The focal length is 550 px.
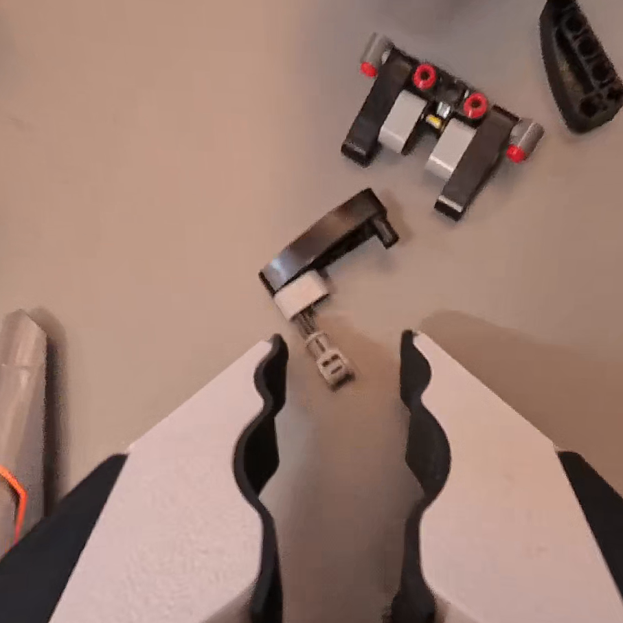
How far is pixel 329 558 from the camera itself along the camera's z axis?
5.84 inches

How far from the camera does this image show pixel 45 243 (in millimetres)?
178

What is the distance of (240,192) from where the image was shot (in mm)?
176

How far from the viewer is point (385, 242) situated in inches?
6.34

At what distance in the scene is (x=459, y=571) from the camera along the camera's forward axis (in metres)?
0.067

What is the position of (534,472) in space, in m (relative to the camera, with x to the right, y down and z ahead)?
(0.036, 0.026, 0.084)

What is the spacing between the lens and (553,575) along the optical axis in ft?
0.216

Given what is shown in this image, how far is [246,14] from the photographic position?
18.9 centimetres

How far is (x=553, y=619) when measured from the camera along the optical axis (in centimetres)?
6.0

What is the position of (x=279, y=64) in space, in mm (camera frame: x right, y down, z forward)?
(-9, -73, 185)

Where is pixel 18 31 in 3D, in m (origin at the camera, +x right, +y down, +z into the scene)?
(-0.090, -0.084, 0.195)

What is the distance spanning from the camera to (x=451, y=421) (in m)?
0.097
